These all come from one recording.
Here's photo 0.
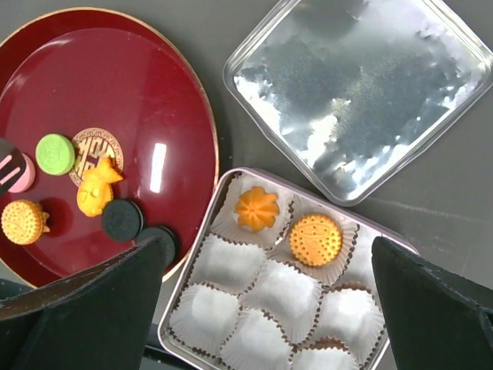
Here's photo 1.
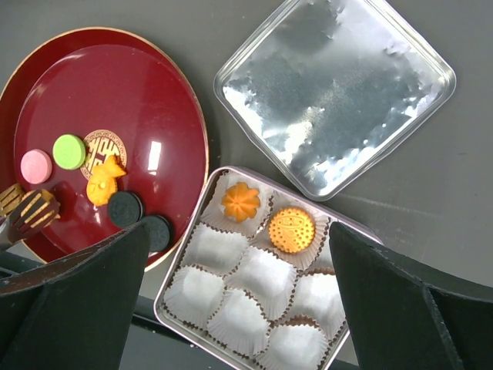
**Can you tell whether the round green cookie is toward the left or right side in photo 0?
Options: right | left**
left

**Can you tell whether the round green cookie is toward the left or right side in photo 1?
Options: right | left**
left

